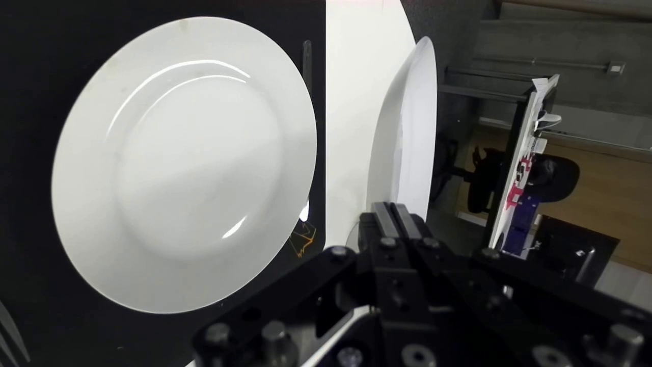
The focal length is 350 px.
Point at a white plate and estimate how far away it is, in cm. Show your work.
Position in the image: (186, 149)
Edges: (115, 302), (252, 28)
Apparent span = √((252 − 115)² + (302 − 28)²) = 306 px
Actual span ≈ 22.7 cm
Distance from the camera = focal length × actual span / apparent span = 350 × 22.7 / 306 = 26.0 cm
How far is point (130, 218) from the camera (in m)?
0.259
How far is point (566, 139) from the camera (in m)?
3.106
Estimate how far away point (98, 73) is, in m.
0.201
